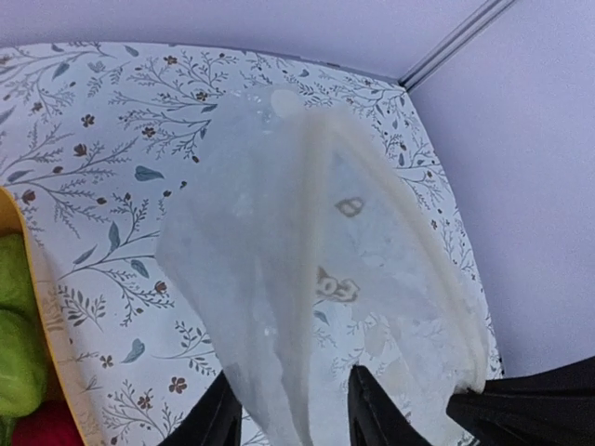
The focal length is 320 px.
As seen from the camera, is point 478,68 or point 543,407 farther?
point 478,68

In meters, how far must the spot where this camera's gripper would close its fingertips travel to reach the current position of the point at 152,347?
0.215

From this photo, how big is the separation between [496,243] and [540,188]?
142 millimetres

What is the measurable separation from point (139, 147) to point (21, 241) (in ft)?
0.550

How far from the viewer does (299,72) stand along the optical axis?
481 millimetres

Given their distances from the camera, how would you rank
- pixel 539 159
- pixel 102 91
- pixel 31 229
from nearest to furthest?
pixel 31 229 → pixel 102 91 → pixel 539 159

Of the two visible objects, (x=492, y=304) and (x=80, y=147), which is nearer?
(x=80, y=147)

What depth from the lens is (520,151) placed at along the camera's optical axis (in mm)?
481

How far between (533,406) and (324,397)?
0.900 ft

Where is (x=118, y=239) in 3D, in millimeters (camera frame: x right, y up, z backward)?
(-168, -20, -271)

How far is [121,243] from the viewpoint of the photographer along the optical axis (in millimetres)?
271

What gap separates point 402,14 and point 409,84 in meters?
0.216

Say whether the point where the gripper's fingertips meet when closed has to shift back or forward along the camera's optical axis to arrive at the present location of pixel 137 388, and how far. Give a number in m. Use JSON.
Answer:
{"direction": "forward", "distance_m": 0.138}

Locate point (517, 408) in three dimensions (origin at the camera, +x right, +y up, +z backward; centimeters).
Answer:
(8.6, -7.3, -8.6)

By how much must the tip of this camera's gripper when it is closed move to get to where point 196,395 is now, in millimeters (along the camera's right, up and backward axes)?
(-91, -112, -160)

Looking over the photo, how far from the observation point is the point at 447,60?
582 millimetres

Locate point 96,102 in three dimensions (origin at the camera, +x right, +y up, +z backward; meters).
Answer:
(-0.230, 0.135, -0.301)

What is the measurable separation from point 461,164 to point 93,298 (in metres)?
0.662

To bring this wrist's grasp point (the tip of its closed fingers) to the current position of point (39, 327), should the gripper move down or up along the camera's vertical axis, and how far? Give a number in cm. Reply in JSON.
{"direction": "down", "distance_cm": 3.2}

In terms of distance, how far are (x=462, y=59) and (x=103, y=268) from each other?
2.371 feet

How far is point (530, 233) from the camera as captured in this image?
1.569ft

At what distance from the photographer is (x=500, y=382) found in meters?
0.100

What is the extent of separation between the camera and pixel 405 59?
60.0 cm

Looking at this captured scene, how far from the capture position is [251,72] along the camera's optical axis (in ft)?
1.409

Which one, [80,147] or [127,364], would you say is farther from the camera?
[80,147]

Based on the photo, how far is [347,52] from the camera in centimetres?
54.0

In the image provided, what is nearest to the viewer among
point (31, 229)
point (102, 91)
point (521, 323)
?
point (31, 229)
